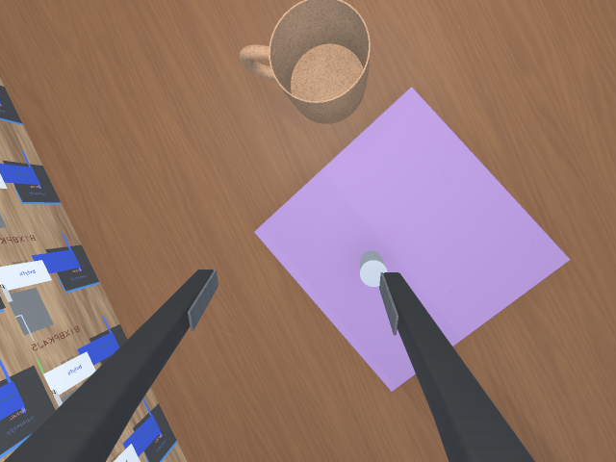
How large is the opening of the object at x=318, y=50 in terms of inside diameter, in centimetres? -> 7.2
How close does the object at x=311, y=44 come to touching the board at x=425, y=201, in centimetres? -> 2.0
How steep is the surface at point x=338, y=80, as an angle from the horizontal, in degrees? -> 0
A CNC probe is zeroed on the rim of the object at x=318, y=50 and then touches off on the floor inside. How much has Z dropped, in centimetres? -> 6.0
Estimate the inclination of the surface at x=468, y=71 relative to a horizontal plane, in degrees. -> 0
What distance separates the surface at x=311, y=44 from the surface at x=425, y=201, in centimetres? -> 17.2
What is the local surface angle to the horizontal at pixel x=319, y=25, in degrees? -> 88
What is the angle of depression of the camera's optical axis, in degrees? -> 80
